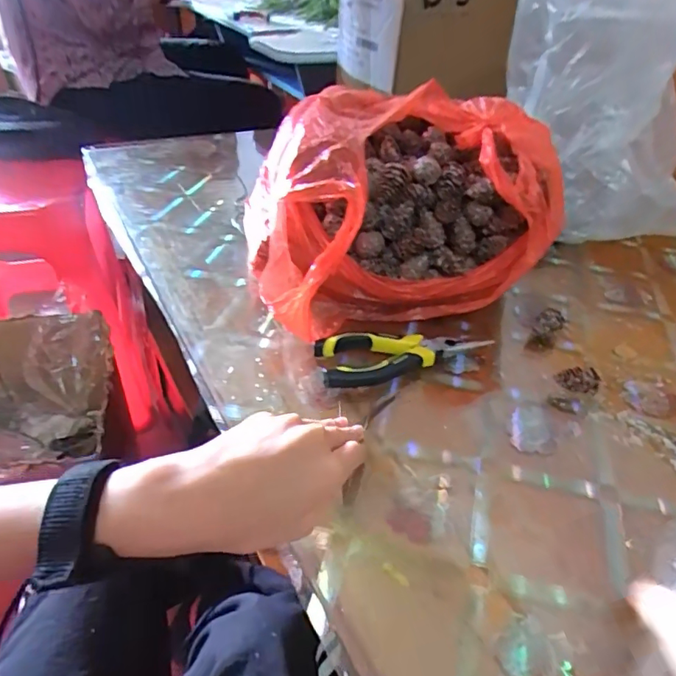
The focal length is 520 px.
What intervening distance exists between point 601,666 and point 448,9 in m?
0.800

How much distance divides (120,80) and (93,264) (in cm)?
43.1

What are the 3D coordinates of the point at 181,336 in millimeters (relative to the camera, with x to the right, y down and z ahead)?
(-138, -1, 458)

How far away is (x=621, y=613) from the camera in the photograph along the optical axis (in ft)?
0.970

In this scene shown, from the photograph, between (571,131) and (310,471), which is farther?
(571,131)

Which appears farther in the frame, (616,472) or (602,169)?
(602,169)

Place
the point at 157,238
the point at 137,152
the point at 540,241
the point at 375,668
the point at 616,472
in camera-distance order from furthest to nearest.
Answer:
1. the point at 137,152
2. the point at 157,238
3. the point at 540,241
4. the point at 616,472
5. the point at 375,668

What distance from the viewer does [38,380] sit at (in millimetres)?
816

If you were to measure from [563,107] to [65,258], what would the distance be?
736mm

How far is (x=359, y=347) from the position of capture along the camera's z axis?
0.443m

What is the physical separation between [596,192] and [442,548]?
1.469 ft

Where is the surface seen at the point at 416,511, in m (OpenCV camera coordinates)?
(0.051, 0.114, 0.339)

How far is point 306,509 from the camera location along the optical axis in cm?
28.2

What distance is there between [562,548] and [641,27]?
0.513 m

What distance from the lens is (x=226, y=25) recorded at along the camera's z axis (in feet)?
3.920

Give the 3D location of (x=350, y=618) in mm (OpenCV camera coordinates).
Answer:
(7, 156, 289)

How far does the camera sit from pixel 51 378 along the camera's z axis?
0.809 metres

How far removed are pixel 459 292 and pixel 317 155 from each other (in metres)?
0.174

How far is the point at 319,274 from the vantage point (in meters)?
0.426

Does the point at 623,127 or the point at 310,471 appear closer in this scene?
the point at 310,471

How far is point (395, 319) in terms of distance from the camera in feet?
1.589

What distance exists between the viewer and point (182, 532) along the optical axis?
0.825ft

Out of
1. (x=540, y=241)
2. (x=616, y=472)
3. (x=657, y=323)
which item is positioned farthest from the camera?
(x=657, y=323)
